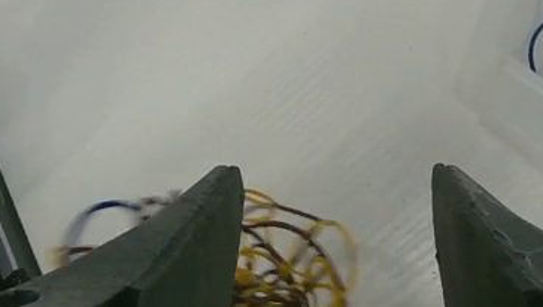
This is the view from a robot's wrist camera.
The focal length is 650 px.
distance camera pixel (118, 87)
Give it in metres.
Relative to the camera, pixel (118, 87) sits at a depth of 0.362 m.
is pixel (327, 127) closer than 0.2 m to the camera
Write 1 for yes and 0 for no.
0
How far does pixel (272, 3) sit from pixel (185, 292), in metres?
Pixel (185, 292) and pixel (272, 3) are 0.255 m apart.
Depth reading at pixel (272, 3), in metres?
Pixel (272, 3) has a depth from the camera of 0.334 m.
